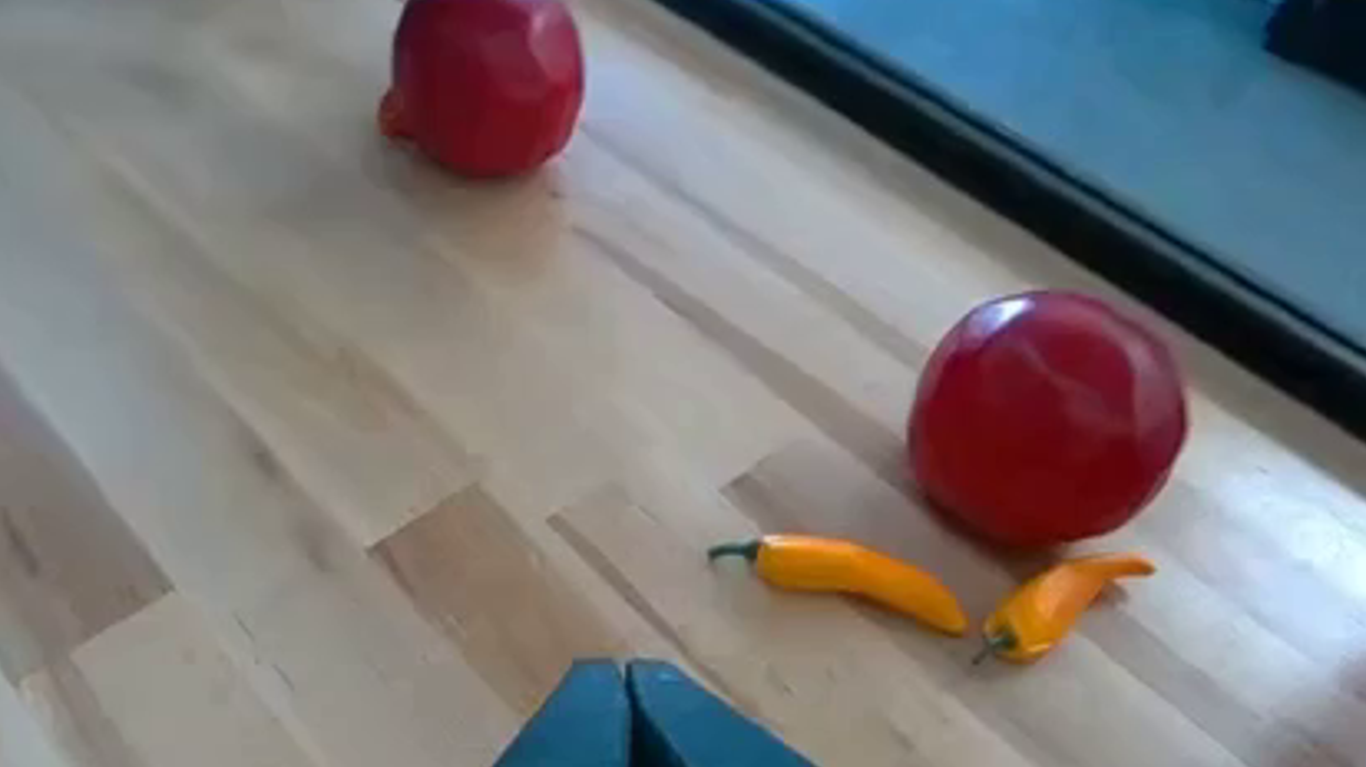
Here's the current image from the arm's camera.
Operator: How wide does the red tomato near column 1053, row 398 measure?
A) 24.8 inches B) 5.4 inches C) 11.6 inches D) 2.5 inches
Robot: D) 2.5 inches
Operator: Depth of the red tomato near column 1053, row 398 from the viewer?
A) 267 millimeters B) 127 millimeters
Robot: A) 267 millimeters
